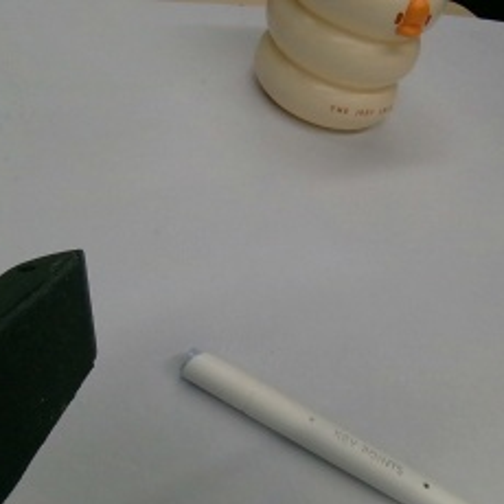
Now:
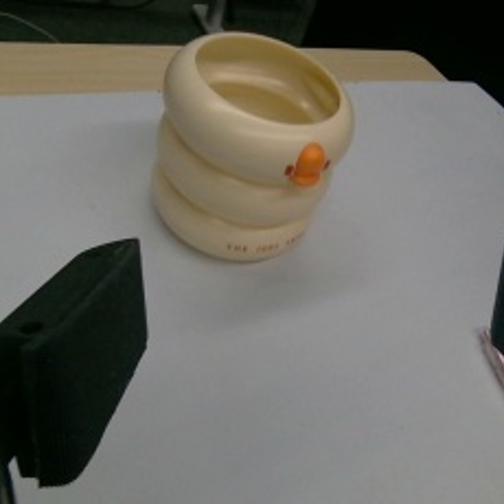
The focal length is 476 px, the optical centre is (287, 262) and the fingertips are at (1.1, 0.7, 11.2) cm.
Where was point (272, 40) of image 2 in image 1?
out of view
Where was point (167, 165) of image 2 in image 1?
[275, 30]
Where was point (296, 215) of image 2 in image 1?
[392, 82]
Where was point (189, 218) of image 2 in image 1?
[294, 84]
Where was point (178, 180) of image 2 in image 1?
[286, 43]
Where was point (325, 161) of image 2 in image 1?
[428, 14]
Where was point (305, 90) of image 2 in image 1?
out of view
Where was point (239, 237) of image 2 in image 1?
[341, 100]
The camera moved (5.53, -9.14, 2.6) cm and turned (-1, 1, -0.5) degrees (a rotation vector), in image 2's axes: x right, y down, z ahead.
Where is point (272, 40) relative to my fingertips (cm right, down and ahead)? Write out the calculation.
Match in image 1: out of view, so can't triangulate
Depth by eye ~ 27.0 cm
Right of the camera = (x - centre x) * depth / focal length = (272 - 287) * 27.0 / 476 = -0.9 cm
Down from the camera = (y - centre y) * depth / focal length = (40 - 262) * 27.0 / 476 = -12.6 cm
Offset = (right, down, depth) - fingertips = (-0.9, -12.6, 27.0) - (1.1, 0.7, 11.2) = (-2.0, -13.3, 15.8) cm
Would the fingertips close on that exact spot? no
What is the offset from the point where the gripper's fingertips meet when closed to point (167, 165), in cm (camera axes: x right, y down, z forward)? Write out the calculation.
Match in image 1: (275, 30)
Lens distortion: small
With the camera's turn undone = (275, 30) rotated by (1, -1, 0.5) degrees = (269, 19)
Shift in y = 19 - 165 = -146 px
Pixels from centre = 19 - 262 = -243 px
Depth = (focal length * move down - pixels from centre * move ahead) / shift = (476 * (-9.14) - (-243) * 2.6) / (-146) = (-4350.64 - (-631.8)) / (-146) = -3718.84 / (-146) = 25.5 cm
Right of the camera = (x - centre x) * depth / focal length = (167 - 287) * 25.5 / 476 = -6.4 cm
Down from the camera = (y - centre y) * depth / focal length = (165 - 262) * 25.5 / 476 = -5.2 cm
Offset = (right, down, depth) - fingertips = (-6.4, -5.2, 25.5) - (1.1, 0.7, 11.2) = (-7.5, -5.9, 14.3) cm
Would the fingertips close on that exact spot? no
